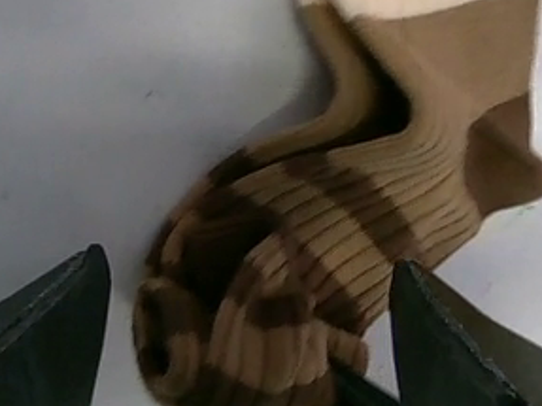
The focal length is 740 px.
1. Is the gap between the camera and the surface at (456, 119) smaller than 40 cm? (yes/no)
Yes.
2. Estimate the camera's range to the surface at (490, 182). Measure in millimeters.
205 mm.
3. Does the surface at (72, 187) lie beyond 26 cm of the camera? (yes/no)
No.
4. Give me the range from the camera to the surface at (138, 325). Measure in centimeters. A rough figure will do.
16 cm.
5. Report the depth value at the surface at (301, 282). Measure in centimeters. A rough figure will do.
17 cm.
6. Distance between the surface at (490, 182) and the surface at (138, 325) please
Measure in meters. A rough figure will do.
0.11 m.
